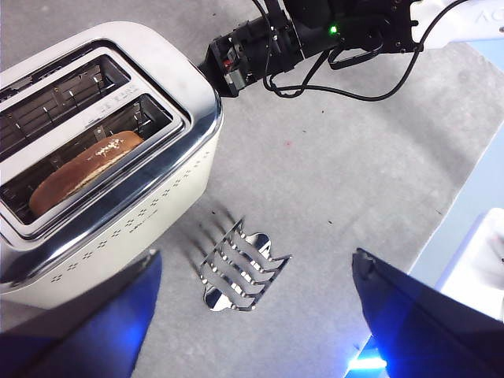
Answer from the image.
> what sideways move puts the gripper in line with the toaster near (116, 78)? Tell me briefly.
Something like 132mm left.
> what sideways move puts the gripper in line with the bread near (91, 161)? Tell me briefly.
Something like 134mm left.
> Robot self-check: advance 400mm in gripper direction; still short of the toaster near (116, 78)?
Nope.
> From the fingertips, how far forward (along the gripper axis) is the bread near (91, 161)? Tell me briefly.
164mm along the approach axis.
